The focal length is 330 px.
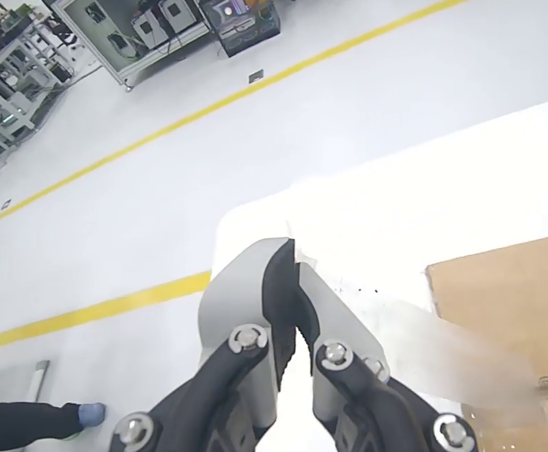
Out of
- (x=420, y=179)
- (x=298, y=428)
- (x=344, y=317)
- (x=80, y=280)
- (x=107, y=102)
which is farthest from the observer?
(x=107, y=102)

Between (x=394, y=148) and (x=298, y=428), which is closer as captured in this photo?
(x=298, y=428)

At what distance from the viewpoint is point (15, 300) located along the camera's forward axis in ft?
7.137

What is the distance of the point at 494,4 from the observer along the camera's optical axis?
1.770 m

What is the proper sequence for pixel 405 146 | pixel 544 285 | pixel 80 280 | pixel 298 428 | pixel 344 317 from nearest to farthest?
pixel 344 317 < pixel 544 285 < pixel 298 428 < pixel 405 146 < pixel 80 280

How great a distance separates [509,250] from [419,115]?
1.437 meters

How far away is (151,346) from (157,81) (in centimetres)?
262.8

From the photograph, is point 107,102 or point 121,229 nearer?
point 121,229

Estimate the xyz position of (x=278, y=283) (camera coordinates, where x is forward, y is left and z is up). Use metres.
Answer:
(0.115, -0.002, -0.020)

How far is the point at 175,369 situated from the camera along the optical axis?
129.2 cm

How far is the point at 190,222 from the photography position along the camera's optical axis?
180.0 centimetres

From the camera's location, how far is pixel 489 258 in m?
0.270

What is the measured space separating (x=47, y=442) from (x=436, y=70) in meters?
2.526

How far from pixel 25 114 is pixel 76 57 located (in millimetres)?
1451

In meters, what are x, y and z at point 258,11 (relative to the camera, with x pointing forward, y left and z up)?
(2.619, 0.114, 1.606)

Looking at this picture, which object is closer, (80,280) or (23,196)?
(80,280)

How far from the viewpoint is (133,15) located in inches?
124.72

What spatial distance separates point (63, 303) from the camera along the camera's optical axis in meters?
1.906

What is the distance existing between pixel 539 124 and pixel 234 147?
1681mm

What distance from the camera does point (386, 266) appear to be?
0.488 m

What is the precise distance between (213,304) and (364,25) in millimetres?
2539

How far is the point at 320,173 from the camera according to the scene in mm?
1576

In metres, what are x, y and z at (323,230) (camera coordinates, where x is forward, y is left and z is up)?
(0.583, -0.088, -0.008)
